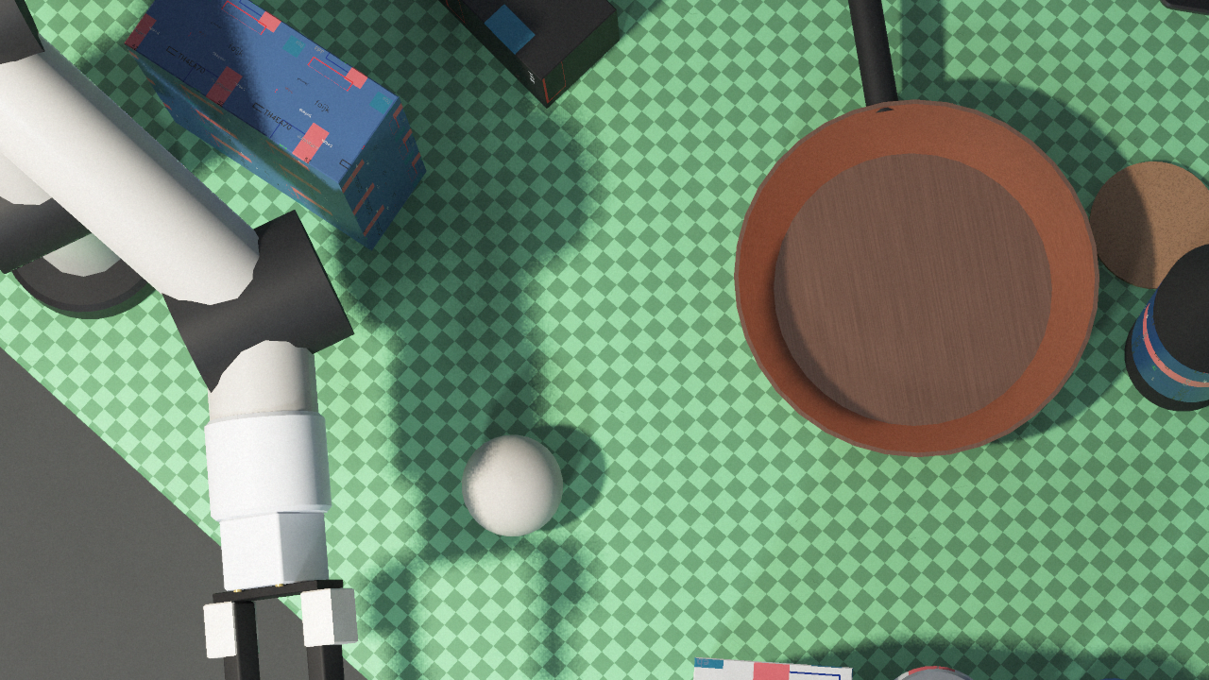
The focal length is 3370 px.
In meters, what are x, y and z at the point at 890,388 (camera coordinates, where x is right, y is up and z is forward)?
(0.190, -0.032, 2.244)

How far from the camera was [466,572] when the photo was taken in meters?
2.236

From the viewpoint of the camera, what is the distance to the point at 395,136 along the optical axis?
2138 mm

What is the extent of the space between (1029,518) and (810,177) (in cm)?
27.0

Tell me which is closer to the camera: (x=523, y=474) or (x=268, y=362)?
(x=268, y=362)

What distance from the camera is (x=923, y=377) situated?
2.245 meters

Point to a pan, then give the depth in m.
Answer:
[915,270], 2.258 m

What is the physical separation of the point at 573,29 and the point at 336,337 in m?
0.299

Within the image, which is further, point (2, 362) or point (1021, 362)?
point (2, 362)

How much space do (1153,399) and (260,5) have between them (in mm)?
662

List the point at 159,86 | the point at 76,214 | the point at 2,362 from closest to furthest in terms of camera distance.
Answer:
the point at 76,214 → the point at 159,86 → the point at 2,362

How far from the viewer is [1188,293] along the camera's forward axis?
6.675ft

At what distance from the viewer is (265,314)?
2.025 meters

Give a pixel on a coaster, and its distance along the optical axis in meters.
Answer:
(1149, 221), 2.259 meters

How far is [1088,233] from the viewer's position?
2217mm

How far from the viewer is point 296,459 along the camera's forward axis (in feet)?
6.639

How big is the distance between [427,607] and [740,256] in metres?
0.311

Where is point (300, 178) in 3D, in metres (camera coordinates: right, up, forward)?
(-0.195, 0.104, 2.159)

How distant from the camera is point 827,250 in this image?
2.262m
